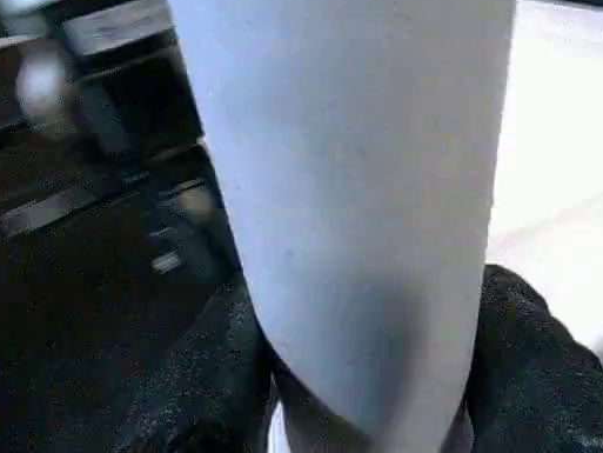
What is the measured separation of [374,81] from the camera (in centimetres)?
5.0

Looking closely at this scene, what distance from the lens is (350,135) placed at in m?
0.052

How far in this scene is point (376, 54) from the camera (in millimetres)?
48

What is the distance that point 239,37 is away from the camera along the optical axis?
0.051 m

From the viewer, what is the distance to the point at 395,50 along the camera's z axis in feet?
0.158

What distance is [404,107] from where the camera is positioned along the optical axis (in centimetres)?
5.1

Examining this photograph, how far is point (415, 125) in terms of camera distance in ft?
0.170

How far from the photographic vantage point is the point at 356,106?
0.166 feet

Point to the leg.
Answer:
[350, 198]
